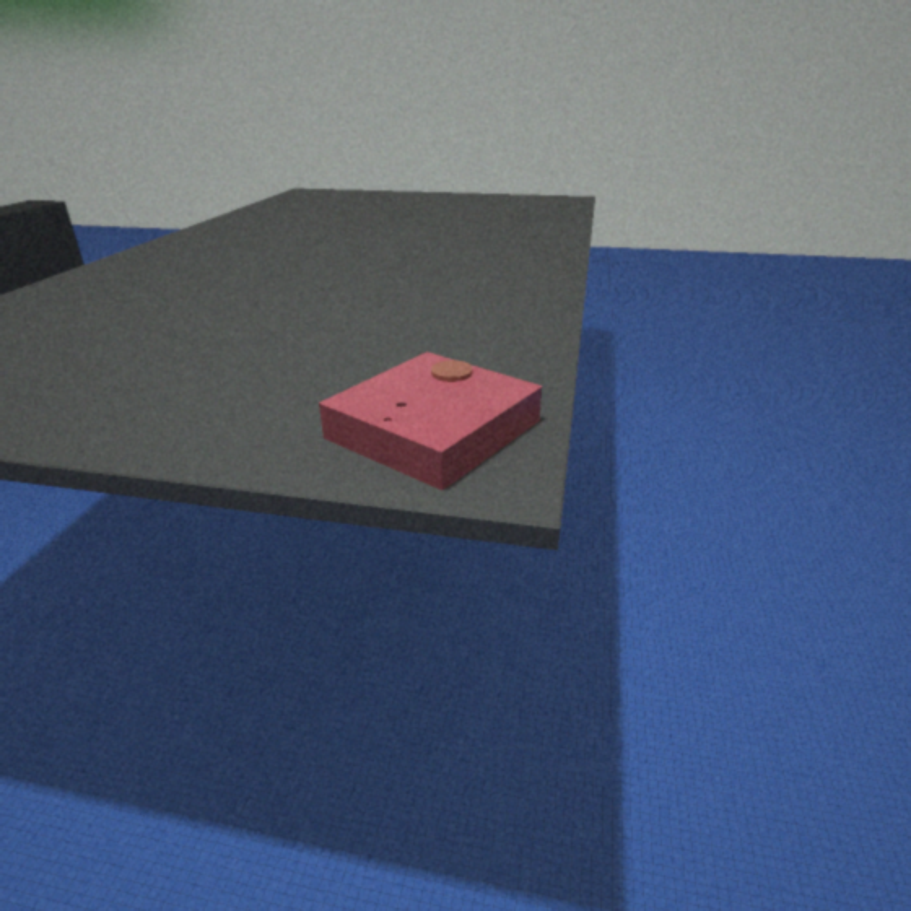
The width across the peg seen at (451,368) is 5.1 centimeters.
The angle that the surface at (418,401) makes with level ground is 0°.
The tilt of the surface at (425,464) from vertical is 0°.
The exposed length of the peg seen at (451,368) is 0.7 centimeters.
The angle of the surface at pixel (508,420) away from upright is 1°.
